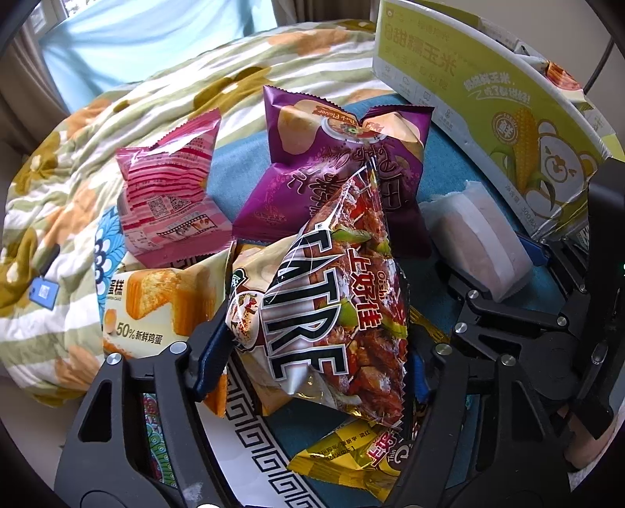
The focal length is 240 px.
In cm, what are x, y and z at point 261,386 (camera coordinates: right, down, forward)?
(-2.3, 6.6, 9.1)

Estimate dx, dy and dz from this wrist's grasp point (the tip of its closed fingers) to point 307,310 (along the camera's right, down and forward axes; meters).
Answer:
(-0.001, -0.010, -0.051)

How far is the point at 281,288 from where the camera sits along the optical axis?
0.275 feet

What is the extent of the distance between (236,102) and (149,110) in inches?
12.10

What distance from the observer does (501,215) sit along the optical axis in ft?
0.45

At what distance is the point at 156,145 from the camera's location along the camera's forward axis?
0.474ft

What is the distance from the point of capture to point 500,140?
0.460 feet

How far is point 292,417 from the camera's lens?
121mm

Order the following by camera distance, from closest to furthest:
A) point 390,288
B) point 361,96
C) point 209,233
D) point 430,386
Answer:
point 430,386 → point 390,288 → point 209,233 → point 361,96

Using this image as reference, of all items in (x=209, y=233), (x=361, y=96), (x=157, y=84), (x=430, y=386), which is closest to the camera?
(x=430, y=386)

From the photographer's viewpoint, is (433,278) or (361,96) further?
(361,96)

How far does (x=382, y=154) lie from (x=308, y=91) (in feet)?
1.56

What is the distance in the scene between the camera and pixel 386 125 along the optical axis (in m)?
0.13

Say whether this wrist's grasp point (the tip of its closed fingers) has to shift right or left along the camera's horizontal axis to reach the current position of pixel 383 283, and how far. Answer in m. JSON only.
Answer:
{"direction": "right", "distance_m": 0.026}

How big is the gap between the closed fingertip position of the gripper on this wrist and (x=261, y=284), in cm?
4.5

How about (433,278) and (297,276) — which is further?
(433,278)

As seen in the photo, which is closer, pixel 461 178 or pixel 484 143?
pixel 484 143

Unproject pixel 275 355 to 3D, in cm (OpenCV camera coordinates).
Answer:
(-1.3, 4.2, 7.9)

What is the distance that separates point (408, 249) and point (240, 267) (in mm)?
92

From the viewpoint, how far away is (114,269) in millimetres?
168

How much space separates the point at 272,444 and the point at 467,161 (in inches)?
11.44

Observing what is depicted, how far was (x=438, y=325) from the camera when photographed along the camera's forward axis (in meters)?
0.14

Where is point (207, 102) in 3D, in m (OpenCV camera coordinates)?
(-0.280, -0.367, 0.523)

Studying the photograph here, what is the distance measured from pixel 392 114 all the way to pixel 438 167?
0.280 ft

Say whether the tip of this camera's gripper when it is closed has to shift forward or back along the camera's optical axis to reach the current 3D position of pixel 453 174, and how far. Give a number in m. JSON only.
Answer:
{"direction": "forward", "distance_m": 0.058}

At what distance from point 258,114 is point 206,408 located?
1.660 ft

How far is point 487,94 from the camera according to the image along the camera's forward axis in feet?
0.41
